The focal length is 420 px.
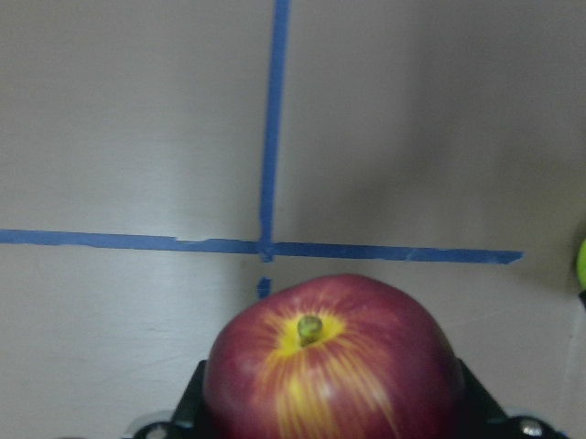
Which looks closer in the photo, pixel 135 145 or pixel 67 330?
pixel 135 145

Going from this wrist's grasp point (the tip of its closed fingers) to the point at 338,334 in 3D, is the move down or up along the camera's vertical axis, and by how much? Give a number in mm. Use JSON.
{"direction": "up", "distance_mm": 28}

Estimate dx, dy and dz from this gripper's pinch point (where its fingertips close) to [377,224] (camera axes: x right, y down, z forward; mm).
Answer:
(46, -55, 139)

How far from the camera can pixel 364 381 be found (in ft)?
0.33

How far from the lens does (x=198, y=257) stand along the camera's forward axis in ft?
0.98

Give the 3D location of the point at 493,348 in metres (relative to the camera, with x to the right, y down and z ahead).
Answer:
(0.149, 0.096, 0.318)

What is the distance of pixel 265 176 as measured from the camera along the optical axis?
29.2cm

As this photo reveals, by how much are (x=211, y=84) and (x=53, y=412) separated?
26.9 cm

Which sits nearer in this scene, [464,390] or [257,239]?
[464,390]

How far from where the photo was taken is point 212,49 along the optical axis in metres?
0.28

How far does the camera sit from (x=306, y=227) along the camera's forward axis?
0.30 meters

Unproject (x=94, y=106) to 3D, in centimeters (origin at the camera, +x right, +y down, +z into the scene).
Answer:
(-13.2, -7.6, 28.0)

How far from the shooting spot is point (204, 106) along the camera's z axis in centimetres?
28.2

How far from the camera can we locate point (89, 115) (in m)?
0.28

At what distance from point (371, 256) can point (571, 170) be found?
15.2 centimetres

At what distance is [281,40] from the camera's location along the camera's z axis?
0.28 m

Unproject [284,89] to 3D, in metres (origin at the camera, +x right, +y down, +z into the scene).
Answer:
(-0.007, -0.088, 0.282)

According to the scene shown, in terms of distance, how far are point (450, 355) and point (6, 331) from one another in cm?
31.1

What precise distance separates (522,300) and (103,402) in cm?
32.0

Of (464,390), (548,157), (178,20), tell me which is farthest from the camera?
(548,157)

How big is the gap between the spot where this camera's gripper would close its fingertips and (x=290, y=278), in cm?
14.6

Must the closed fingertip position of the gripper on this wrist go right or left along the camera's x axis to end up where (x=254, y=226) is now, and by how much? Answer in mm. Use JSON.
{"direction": "left", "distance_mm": 41}

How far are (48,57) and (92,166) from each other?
0.07 metres

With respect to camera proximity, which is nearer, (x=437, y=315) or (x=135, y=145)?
(x=135, y=145)

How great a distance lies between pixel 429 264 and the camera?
0.31m

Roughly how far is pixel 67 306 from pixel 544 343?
35.2 cm

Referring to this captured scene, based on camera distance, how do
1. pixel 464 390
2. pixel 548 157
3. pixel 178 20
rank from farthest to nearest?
pixel 548 157 > pixel 178 20 > pixel 464 390
